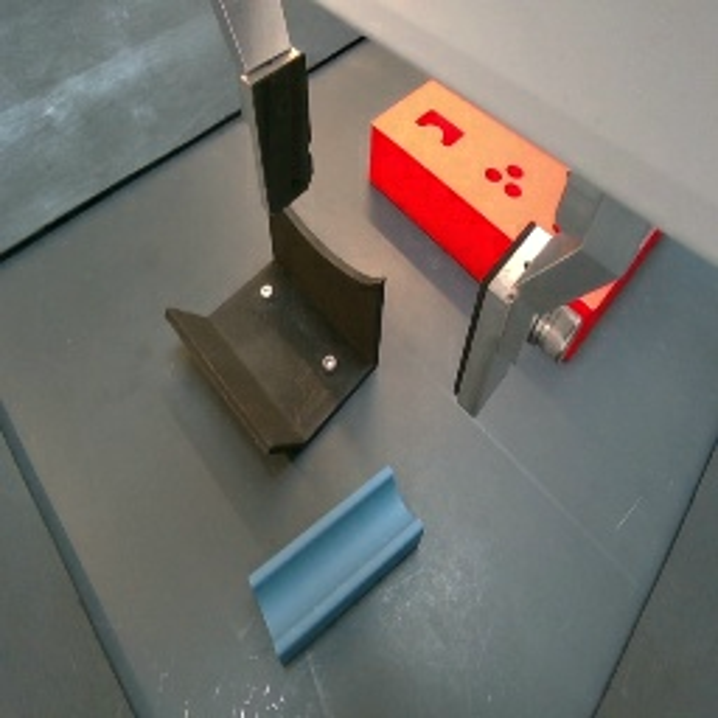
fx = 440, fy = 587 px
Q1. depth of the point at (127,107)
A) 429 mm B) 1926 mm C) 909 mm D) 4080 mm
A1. A

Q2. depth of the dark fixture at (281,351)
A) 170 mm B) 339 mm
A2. B

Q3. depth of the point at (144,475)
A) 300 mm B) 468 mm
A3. A

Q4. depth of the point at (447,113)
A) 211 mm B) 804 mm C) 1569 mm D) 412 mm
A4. D

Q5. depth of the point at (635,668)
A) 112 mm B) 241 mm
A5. B

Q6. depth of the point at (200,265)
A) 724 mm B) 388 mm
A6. B

